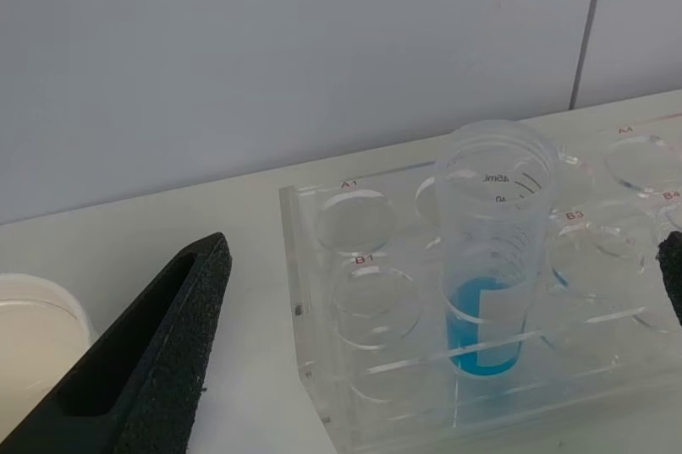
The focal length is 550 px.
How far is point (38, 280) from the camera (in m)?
0.181
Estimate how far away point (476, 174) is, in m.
0.148
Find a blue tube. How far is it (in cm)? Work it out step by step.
Position in the image: (487, 323)
Edges: (441, 247), (547, 251)
Size in pixels = √((547 - 441)² + (251 - 247)²) = 106 px
True size ≈ 3.0 cm
Distance from the camera = focal length · true size / size in pixels = 550 · 3.0 / 106 = 15.6 cm
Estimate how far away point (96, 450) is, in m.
0.068
